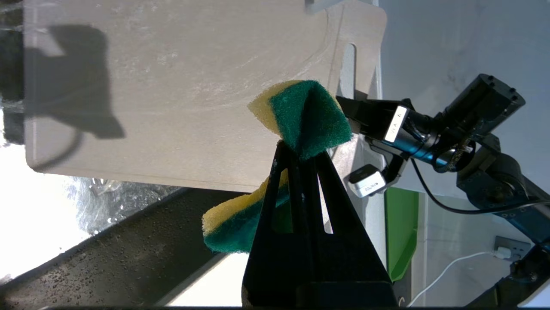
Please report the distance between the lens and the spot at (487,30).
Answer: 54.5 centimeters or so.
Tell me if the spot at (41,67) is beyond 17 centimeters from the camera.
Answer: yes
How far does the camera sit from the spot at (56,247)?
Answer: The depth is 39.9 centimeters.
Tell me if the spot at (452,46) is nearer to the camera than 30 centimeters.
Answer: no
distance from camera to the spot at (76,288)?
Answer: 35.6 centimeters.
